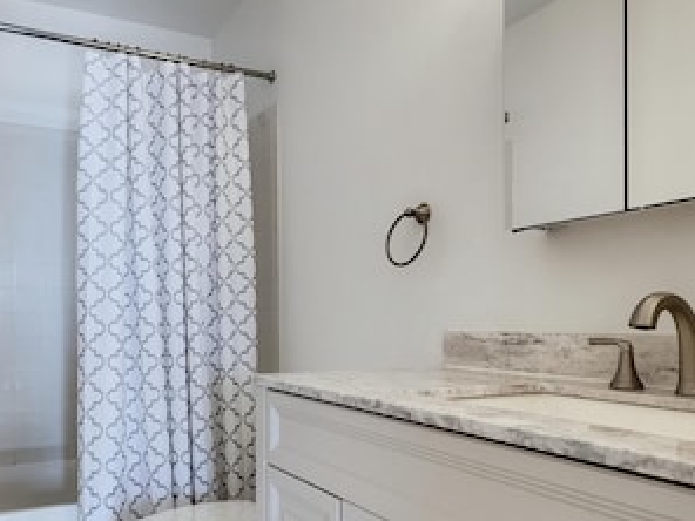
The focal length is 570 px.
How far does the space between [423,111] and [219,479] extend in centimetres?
147

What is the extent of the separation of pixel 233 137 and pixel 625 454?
189 centimetres

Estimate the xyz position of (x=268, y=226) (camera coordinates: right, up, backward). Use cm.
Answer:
(-35, 13, -235)

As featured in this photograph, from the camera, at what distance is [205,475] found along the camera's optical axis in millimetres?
1973

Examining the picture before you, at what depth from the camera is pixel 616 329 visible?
45.7 inches

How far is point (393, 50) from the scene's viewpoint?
172 centimetres

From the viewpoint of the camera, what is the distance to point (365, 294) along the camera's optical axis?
1782 millimetres

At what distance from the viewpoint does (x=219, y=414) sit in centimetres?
210

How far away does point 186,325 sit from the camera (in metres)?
2.01

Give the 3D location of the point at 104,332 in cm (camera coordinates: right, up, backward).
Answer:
(-84, -25, -183)

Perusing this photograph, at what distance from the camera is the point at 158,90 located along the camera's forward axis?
6.75ft

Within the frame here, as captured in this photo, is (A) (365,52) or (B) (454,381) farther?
(A) (365,52)

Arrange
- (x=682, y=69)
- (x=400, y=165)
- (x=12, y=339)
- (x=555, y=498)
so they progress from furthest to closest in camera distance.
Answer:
1. (x=12, y=339)
2. (x=400, y=165)
3. (x=682, y=69)
4. (x=555, y=498)

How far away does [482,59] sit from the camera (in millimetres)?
1449

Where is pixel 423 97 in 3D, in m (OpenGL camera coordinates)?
(0.18, 0.42, -1.61)

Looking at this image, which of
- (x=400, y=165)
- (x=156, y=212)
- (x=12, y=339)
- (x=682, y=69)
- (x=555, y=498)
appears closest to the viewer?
(x=555, y=498)

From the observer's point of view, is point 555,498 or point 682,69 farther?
point 682,69

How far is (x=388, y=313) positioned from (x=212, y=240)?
79 centimetres

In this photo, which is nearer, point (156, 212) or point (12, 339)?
point (156, 212)

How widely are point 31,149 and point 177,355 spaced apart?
137 centimetres

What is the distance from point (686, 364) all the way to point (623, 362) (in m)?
0.10

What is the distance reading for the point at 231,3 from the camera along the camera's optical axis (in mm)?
2594

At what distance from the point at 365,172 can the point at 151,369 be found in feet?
3.22
